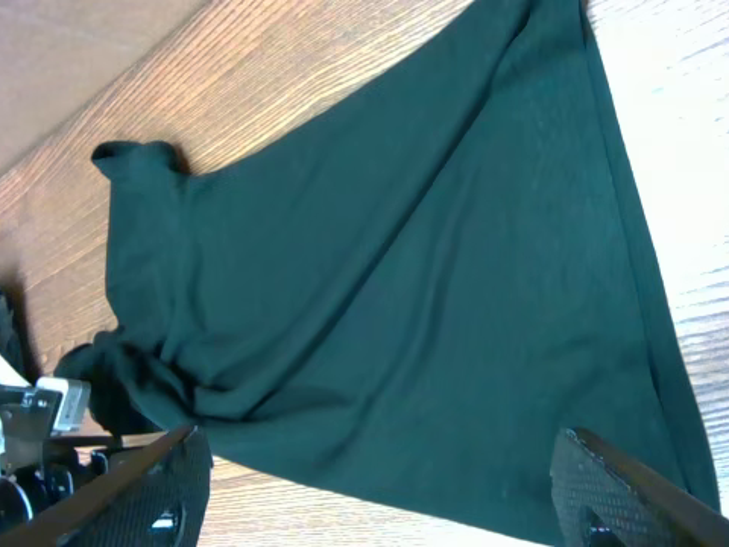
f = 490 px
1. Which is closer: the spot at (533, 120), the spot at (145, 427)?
the spot at (533, 120)
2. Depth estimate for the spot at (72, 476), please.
approximately 39.7 centimeters
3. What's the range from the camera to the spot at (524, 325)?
approximately 34.0 centimeters
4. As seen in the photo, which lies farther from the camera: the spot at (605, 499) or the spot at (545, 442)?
the spot at (545, 442)
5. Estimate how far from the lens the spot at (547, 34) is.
approximately 32.6 centimeters
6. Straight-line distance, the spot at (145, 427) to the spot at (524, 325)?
approximately 40.0 centimeters
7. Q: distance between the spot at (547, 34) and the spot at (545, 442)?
approximately 27.8 centimeters
